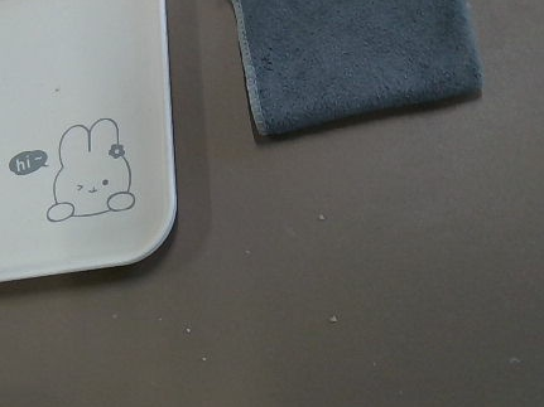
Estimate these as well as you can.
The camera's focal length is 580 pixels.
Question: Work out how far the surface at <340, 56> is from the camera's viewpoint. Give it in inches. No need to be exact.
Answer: around 13 in

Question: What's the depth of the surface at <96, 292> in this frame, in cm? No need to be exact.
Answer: around 34 cm

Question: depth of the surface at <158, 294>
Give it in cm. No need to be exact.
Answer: around 33 cm

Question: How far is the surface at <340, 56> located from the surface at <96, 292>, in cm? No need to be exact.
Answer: around 20 cm

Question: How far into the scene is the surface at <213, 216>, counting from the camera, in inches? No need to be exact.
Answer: around 13 in

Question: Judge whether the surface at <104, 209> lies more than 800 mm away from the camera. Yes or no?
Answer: no

